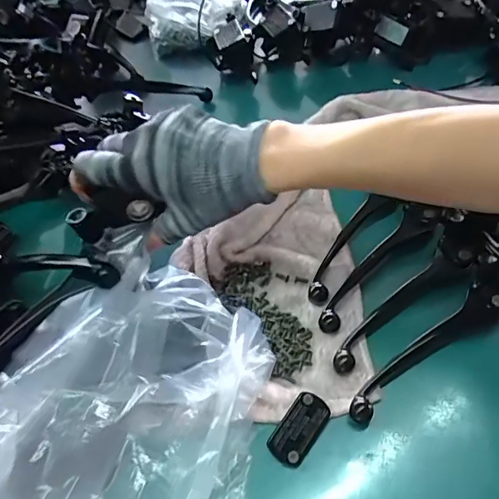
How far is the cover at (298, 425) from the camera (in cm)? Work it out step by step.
Edge pixels: (321, 398), (278, 461)
Real size: about 5.6 cm
Apparent size = sqrt((321 - 278)^2 + (461 - 398)^2) = 76 px
Focal length: about 440 px
Distance from the camera = focal length * real size / apparent size = 440 * 5.6 / 76 = 32.4 cm
